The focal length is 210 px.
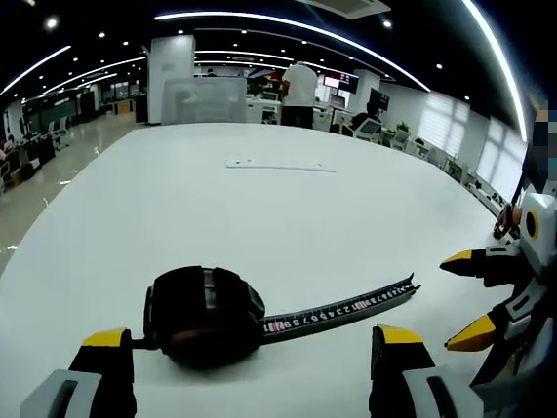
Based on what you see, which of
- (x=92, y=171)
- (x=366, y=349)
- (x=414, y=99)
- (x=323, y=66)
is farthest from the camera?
(x=323, y=66)

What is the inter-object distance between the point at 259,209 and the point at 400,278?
0.24m

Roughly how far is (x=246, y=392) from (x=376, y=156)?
2.799ft

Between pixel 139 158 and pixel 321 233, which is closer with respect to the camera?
pixel 321 233

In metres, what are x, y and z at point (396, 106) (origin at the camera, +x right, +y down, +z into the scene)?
(3.617, -3.200, 5.017)

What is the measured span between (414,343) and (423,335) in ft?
0.55

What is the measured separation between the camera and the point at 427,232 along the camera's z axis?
0.35m

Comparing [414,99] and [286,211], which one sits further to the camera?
[414,99]

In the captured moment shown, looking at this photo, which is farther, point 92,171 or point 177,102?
point 177,102

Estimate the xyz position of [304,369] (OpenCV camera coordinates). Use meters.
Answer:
(0.026, 0.137, 0.138)

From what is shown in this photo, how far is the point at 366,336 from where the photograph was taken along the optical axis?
0.17 m

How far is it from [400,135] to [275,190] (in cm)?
332.0

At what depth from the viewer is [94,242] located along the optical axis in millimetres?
213

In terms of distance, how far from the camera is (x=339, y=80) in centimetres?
517.6

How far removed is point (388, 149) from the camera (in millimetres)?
967

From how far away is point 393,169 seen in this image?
0.67m

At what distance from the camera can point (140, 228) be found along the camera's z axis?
0.832 feet

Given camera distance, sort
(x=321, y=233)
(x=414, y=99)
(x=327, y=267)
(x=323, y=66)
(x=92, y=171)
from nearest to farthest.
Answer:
1. (x=327, y=267)
2. (x=321, y=233)
3. (x=92, y=171)
4. (x=414, y=99)
5. (x=323, y=66)

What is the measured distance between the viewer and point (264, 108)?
2.88 metres

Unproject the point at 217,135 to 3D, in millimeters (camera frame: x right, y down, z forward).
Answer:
(-214, -266, 686)

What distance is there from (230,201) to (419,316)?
1.089ft

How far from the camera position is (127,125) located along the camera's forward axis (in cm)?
320.6

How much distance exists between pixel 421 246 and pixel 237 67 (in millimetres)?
6548
